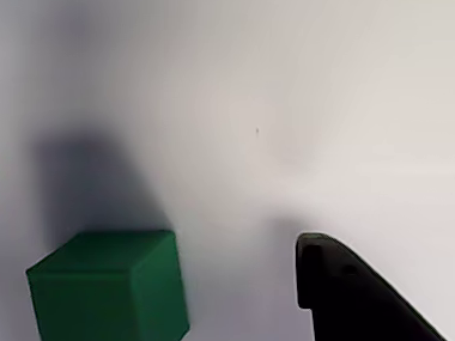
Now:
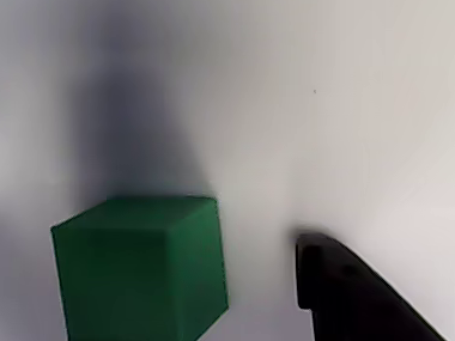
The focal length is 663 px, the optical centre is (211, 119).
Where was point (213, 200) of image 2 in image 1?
[171, 232]
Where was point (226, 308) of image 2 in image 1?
[188, 328]
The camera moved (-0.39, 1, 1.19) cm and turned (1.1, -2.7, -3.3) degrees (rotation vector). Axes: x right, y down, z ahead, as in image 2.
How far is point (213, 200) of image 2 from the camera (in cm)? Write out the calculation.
In image 1: (171, 232)
Lens distortion: small
With the camera's turn undone = (171, 232) rotated by (-1.1, 2.7, 3.3) degrees = (195, 243)
Parallax in y = 243 − 200 = 43 px
Pixels from centre = 243 − 119 = 124 px
Depth = (focal length × move down − pixels from centre × move ahead) ÷ parallax = (663 × 1 − 124 × 1.19) ÷ 43 = (663 − 147.56) ÷ 43 = 515.44 ÷ 43 = 12.0 cm
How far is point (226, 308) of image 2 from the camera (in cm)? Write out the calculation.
In image 1: (188, 328)
Lens distortion: too large to triangulate
Estimated depth ≈ 11.4 cm
